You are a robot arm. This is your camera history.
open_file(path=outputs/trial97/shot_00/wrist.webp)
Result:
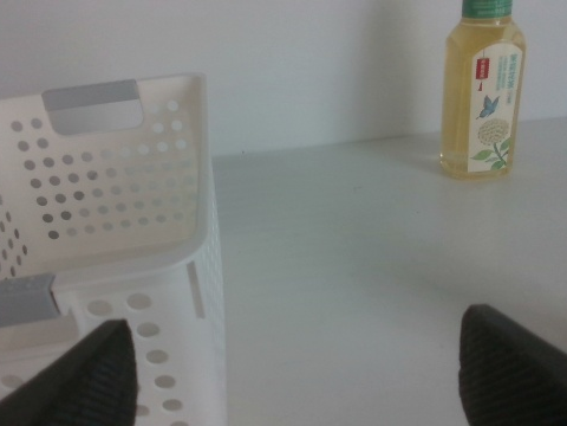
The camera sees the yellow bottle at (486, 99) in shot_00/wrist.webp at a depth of 0.458 m.
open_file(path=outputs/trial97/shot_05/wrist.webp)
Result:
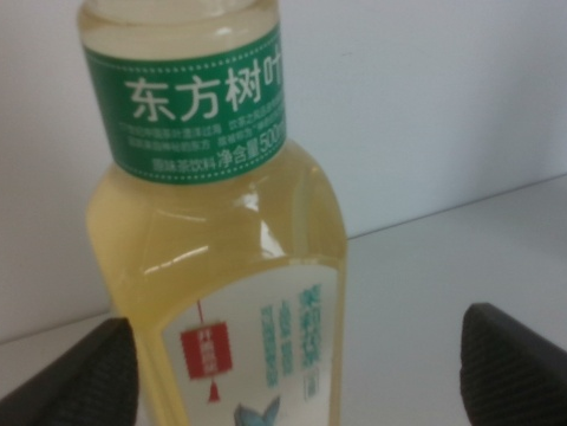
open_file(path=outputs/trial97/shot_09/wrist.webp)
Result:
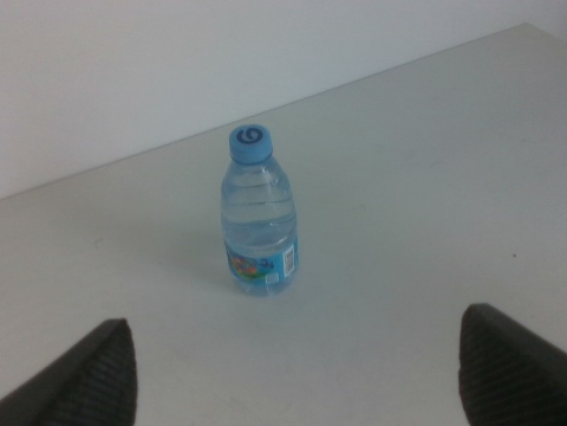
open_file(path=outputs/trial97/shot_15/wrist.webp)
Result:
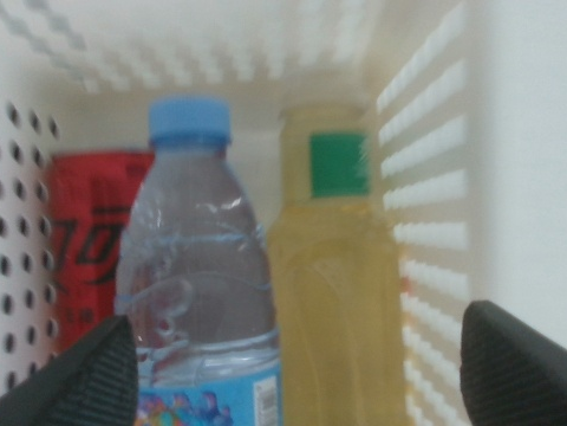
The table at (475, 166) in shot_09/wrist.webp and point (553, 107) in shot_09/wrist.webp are 0.162 m apart.
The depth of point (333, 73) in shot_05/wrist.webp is 0.253 m.
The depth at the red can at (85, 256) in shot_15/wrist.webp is 0.256 m.
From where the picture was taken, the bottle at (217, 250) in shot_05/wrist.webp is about 0.257 m away.
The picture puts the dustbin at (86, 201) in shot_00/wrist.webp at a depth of 0.458 m.
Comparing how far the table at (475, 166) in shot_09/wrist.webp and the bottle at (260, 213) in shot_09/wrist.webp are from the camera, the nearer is the bottle.
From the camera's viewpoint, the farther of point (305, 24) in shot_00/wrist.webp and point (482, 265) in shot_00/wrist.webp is point (305, 24) in shot_00/wrist.webp.
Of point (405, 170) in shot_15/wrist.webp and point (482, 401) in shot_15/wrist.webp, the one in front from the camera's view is point (482, 401) in shot_15/wrist.webp.
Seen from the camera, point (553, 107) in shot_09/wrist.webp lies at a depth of 0.675 m.
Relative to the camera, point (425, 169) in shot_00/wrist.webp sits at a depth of 0.557 m.
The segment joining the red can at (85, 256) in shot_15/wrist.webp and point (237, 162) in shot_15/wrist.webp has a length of 0.087 m.
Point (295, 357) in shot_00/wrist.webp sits 0.341 m from the camera.
